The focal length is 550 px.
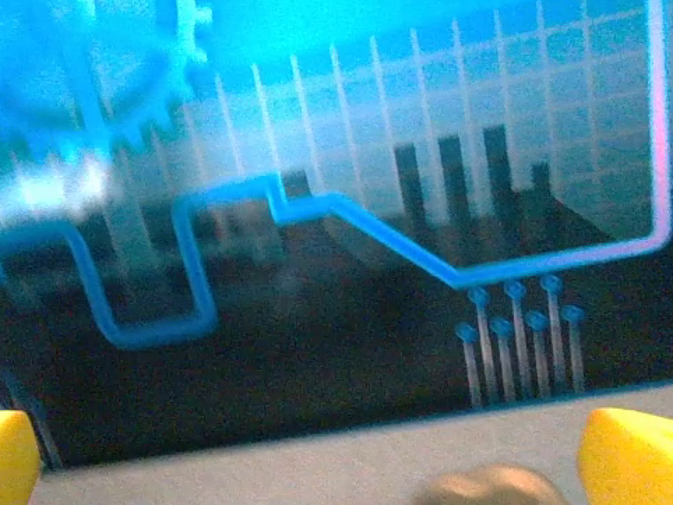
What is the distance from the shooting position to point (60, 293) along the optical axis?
1.896 ft

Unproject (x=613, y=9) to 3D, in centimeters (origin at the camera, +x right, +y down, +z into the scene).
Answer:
(24.4, -21.5, 49.0)

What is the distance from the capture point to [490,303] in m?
0.58

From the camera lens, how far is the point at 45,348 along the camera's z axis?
0.60 meters

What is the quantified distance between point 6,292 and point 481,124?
52.9cm

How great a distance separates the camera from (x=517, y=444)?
54.6 cm

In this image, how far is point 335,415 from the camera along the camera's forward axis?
628mm

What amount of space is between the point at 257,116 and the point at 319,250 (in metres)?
0.15

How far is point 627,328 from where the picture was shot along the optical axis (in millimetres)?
594

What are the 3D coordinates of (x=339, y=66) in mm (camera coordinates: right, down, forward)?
(3, -174, 506)

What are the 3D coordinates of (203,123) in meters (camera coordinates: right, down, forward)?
(-0.130, -0.126, 0.522)

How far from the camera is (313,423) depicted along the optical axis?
63.1 cm

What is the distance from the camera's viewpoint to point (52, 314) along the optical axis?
0.58 m

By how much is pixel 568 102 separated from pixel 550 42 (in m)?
0.06

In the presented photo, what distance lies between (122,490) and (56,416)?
4.93 inches

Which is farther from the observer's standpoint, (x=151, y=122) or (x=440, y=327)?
(x=440, y=327)

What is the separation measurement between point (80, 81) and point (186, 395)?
356 millimetres

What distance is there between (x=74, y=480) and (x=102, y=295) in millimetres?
225

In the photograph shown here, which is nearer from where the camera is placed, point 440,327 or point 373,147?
point 373,147

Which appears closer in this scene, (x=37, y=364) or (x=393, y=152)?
(x=393, y=152)

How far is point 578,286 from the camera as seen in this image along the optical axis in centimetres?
57.9
